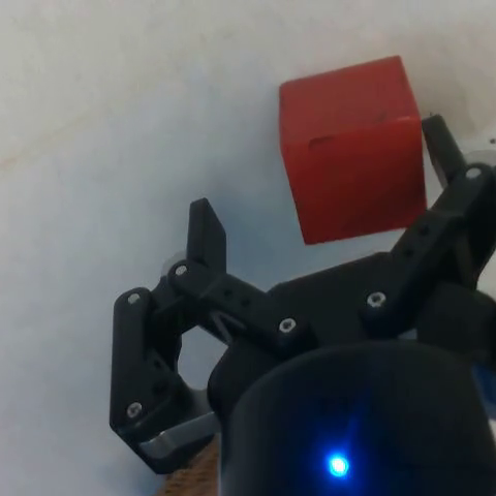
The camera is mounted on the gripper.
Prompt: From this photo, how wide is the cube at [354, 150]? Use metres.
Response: About 0.047 m.

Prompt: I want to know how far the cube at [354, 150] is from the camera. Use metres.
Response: About 0.217 m.

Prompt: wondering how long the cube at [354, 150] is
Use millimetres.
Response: About 66 mm.

